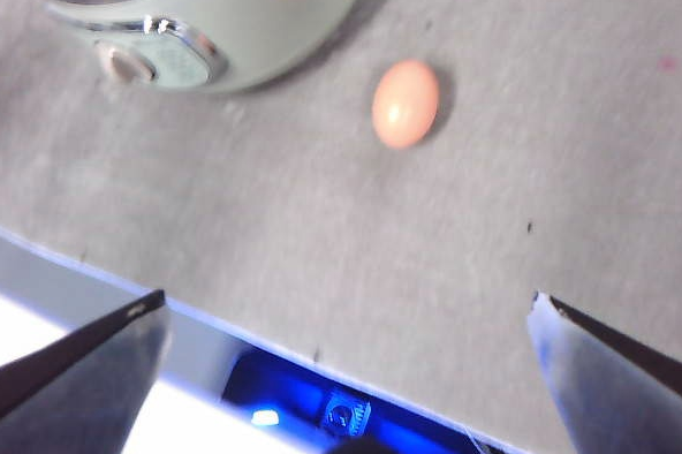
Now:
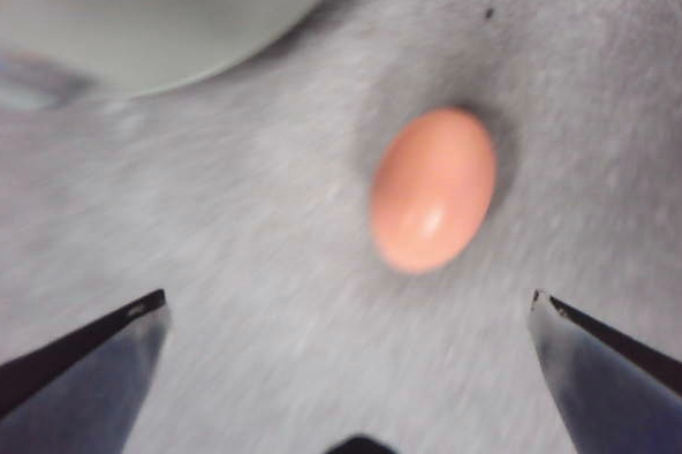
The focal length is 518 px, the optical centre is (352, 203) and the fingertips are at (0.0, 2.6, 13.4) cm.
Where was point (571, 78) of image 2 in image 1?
[475, 47]
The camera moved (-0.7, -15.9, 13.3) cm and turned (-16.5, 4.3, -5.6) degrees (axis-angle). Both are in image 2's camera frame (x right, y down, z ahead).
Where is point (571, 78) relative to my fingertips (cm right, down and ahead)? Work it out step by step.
Same point in image 1: (475, 47)
Lens distortion: small
Without the rotation = (475, 47) rotated by (16.5, -4.3, 5.6) degrees = (473, -118)
Parallax in y = -118 - 78 = -196 px
Pixels from centre = -118 - 203 = -321 px
Depth = (focal length * move down - pixels from centre * move ahead) / parallax = (518 * (-15.9) - (-321) * 13.3) / (-196) = (-8236.2 - (-4269.3)) / (-196) = -3966.9 / (-196) = 20.2 cm
Right of the camera = (x - centre x) * depth / focal length = (571 - 352) * 20.2 / 518 = 8.5 cm
Down from the camera = (y - centre y) * depth / focal length = (78 - 203) * 20.2 / 518 = -4.9 cm
From the fingertips = (right, down, depth) - fingertips = (8.5, -4.9, 20.2) - (0.0, 2.6, 13.4) = (8.5, -7.5, 6.8) cm
Between the fingers? no
